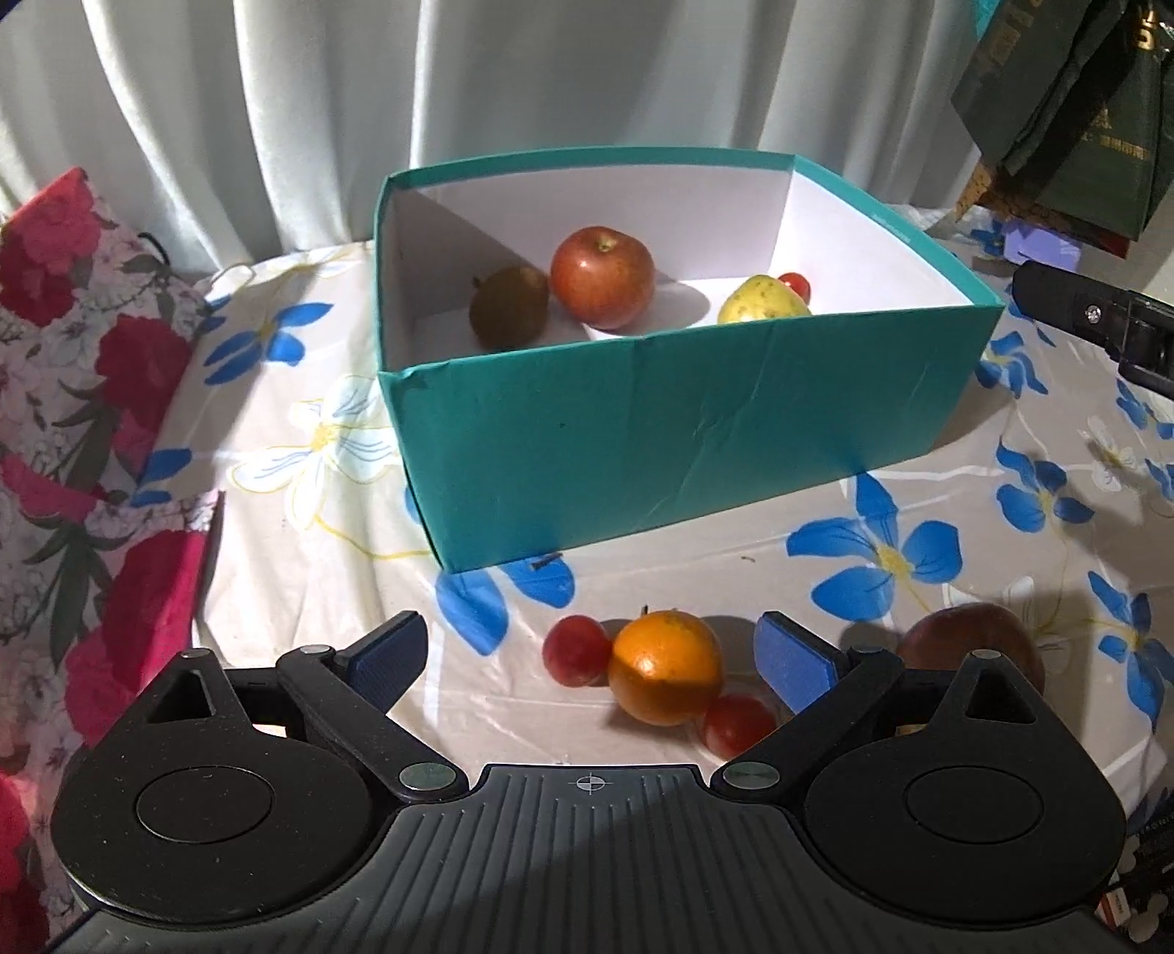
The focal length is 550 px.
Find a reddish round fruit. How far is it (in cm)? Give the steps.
Pixel: (577, 650)
Edges: (568, 687), (584, 615)
Apparent span = √((584 − 568)² + (687 − 615)²) = 74 px
Actual span ≈ 2.7 cm
Distance from the camera = focal length × actual span / apparent span = 550 × 2.7 / 74 = 20.1 cm
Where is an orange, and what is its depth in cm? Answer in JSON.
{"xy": [666, 666], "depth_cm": 17.0}
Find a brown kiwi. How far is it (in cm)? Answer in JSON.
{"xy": [511, 307], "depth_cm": 31.1}
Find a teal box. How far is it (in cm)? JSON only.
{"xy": [661, 441], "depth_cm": 20.0}
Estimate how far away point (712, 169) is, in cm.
32.1
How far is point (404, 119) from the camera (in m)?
0.36
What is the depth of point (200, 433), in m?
0.28
